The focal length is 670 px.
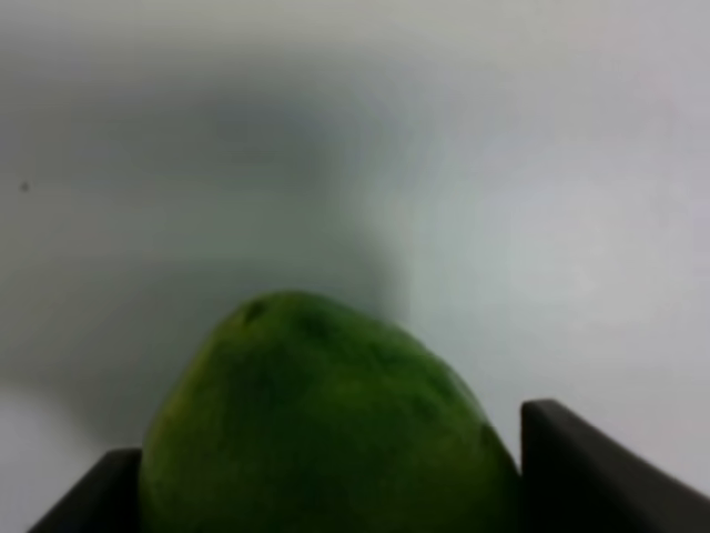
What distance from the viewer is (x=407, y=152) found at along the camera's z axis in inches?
4.59

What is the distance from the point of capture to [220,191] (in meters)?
0.11

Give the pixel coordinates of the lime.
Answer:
[322, 428]

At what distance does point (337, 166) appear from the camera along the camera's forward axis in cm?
11.5

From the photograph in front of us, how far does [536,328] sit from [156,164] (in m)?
0.08

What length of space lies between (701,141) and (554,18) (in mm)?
37

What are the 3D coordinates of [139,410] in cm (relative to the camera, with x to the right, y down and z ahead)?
(-3.9, 2.7, 12.3)

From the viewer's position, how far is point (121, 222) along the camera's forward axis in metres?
0.11

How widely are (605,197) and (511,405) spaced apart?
0.147 ft

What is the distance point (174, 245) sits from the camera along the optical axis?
0.376ft

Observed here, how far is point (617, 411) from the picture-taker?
141mm

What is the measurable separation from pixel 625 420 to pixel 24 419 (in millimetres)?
116

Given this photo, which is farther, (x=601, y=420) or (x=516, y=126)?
(x=601, y=420)

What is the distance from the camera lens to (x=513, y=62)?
0.11m

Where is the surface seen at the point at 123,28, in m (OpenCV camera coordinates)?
(-0.035, -0.035, 0.103)

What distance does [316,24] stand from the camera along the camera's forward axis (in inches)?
4.21

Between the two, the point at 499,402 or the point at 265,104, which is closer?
the point at 265,104
